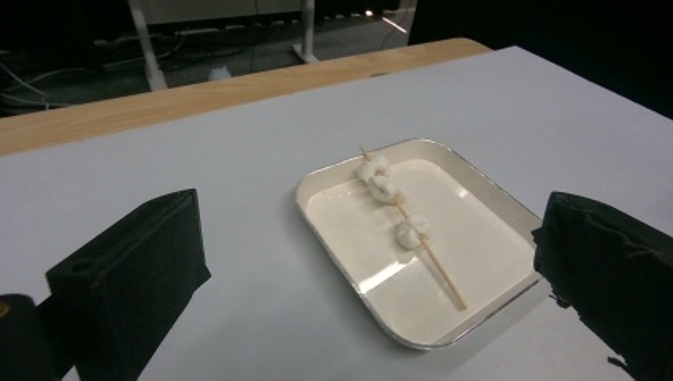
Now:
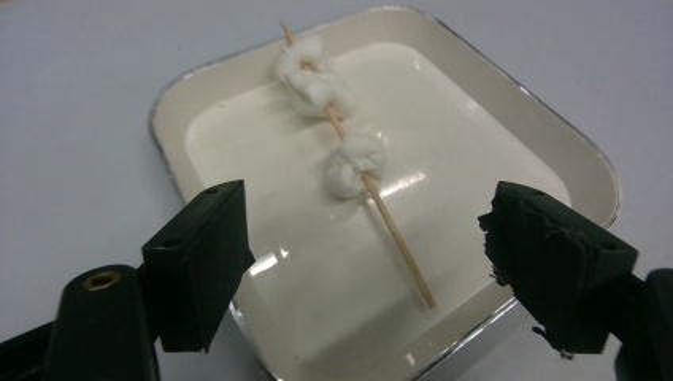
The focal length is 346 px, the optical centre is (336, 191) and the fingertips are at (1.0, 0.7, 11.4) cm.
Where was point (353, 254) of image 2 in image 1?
[415, 280]
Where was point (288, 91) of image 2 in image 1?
[369, 186]
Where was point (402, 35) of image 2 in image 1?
[428, 155]
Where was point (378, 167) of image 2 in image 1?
[427, 232]
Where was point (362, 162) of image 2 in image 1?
[419, 228]
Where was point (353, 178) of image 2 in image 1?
[415, 237]
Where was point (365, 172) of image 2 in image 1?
[420, 234]
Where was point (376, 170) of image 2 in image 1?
[426, 233]
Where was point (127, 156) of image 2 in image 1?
[270, 220]
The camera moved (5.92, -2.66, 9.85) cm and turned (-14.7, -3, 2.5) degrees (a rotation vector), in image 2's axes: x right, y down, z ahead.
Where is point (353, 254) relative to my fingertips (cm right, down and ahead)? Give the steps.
In image 1: (415, 280)
Lens distortion: small
With the camera's turn undone = (415, 280) rotated by (14.7, 3, -2.5) degrees = (433, 186)
Shift in x = 433 − 353 = 80 px
Pixels from centre = 433 − 336 = 97 px
Depth = (focal length × move right − pixels from centre × move ahead) / shift = (346 × 5.92 − 97 × 9.85) / 80 = (2048.32 − 955.45) / 80 = 1092.87 / 80 = 13.7 cm
Right of the camera = (x − centre x) × depth / focal length = (353 − 336) × 13.7 / 346 = 0.7 cm
Down from the camera = (y − centre y) × depth / focal length = (254 − 191) × 13.7 / 346 = 2.5 cm
Offset = (right, down, depth) − fingertips = (0.7, 2.5, 13.7) − (1.0, 0.7, 11.4) = (-0.3, 1.8, 2.3) cm
Between the fingers? no
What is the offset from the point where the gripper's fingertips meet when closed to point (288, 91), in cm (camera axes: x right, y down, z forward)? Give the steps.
In image 1: (369, 186)
Lens distortion: small
With the camera's turn undone = (369, 186) rotated by (14.7, 3, -2.5) degrees = (387, 93)
Shift in x = 387 − 288 = 99 px
Pixels from centre = 387 − 336 = 51 px
Depth = (focal length × move right − pixels from centre × move ahead) / shift = (346 × 5.92 − 51 × 9.85) / 99 = (2048.32 − 502.35) / 99 = 1545.97 / 99 = 15.6 cm
Right of the camera = (x − centre x) × depth / focal length = (288 − 336) × 15.6 / 346 = -2.2 cm
Down from the camera = (y − centre y) × depth / focal length = (91 − 191) × 15.6 / 346 = -4.5 cm
Offset = (right, down, depth) − fingertips = (-2.2, -4.5, 15.6) − (1.0, 0.7, 11.4) = (-3.2, -5.2, 4.2) cm
Between the fingers? no
